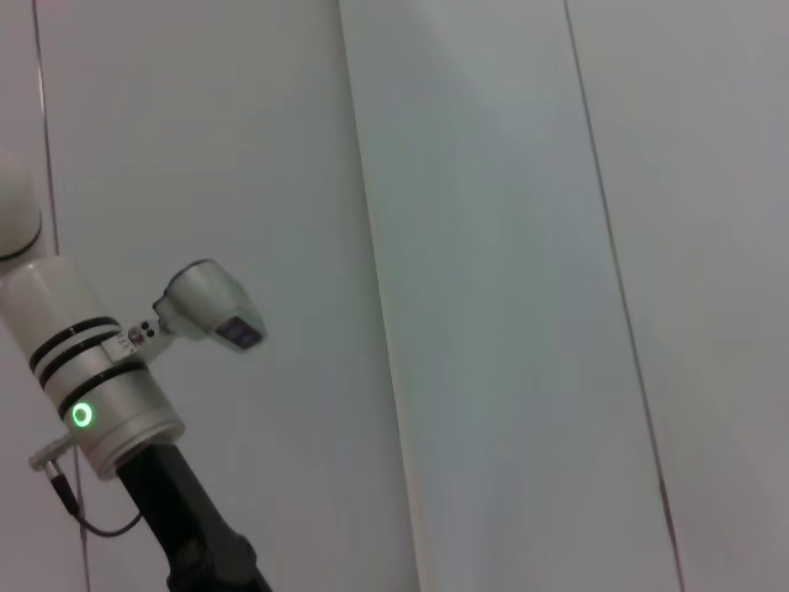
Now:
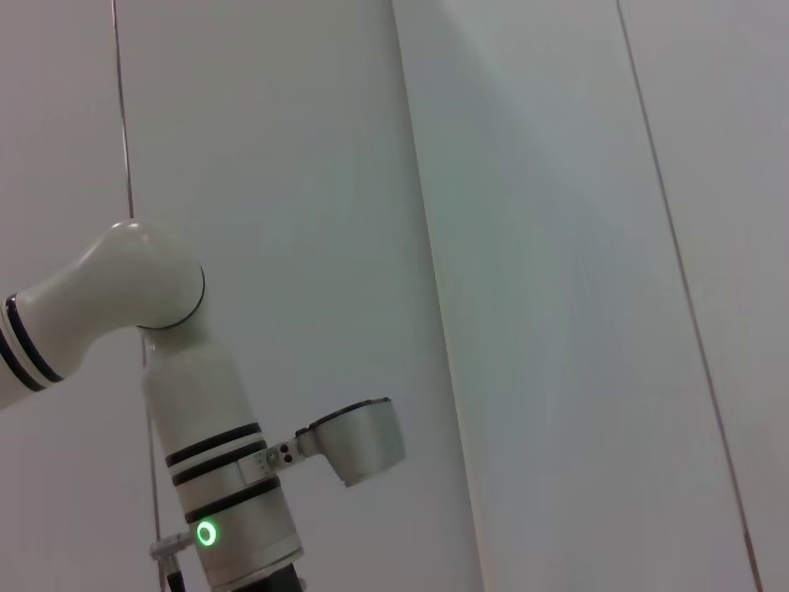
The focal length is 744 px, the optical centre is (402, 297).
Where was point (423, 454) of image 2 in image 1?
[355, 409]
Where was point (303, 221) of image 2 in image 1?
[233, 170]
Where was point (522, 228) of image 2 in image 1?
[456, 183]
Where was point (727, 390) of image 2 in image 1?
[649, 346]
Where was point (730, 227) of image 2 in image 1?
[657, 185]
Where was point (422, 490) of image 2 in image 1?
[353, 445]
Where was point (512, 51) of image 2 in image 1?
out of view
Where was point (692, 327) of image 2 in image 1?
[617, 284]
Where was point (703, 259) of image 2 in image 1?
[630, 217]
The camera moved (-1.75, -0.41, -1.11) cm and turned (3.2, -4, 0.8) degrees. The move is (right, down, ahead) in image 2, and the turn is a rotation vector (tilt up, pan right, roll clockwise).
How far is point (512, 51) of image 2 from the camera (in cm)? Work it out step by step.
Same point in image 1: out of view, so can't triangulate
Depth: about 86.3 cm
